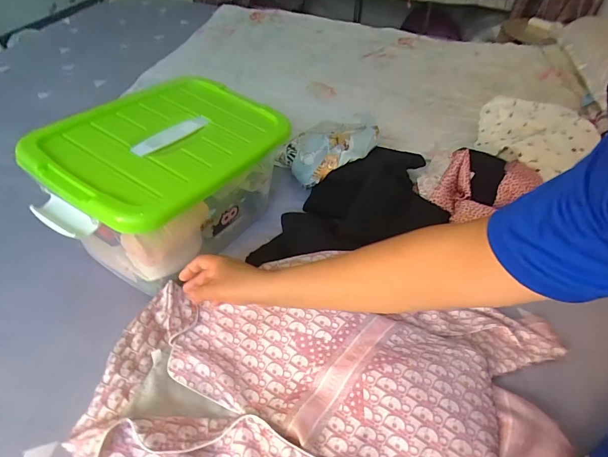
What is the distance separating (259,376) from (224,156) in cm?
30.3

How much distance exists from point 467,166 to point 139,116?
0.600 meters

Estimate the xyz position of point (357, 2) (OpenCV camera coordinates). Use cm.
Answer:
(34.1, -144.1, 234.1)

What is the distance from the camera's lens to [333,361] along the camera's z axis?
0.463 metres

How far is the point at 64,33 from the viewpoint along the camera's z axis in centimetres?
122.2

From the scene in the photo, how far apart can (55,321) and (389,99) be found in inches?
37.62

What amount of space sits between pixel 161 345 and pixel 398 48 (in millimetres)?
1362

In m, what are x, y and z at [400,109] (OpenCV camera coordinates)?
(0.274, -0.336, 1.034)

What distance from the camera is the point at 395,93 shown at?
112.4 centimetres

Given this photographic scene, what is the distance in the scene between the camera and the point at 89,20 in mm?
1264

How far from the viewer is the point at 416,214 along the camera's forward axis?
2.347 feet

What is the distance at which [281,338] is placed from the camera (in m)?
0.487

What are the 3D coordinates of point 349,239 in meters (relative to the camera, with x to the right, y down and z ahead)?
(0.078, 0.020, 0.623)

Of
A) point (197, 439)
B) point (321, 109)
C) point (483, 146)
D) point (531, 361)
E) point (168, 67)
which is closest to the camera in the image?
point (197, 439)

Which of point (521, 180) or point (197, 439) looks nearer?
point (197, 439)

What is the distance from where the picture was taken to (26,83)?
3.193 feet

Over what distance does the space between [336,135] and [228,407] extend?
0.519 m

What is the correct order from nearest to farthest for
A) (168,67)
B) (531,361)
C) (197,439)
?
(197,439) < (531,361) < (168,67)

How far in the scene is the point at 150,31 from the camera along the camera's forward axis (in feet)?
4.334

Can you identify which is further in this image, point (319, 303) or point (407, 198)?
point (407, 198)

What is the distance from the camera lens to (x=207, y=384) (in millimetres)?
459

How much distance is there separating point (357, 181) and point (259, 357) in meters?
0.391
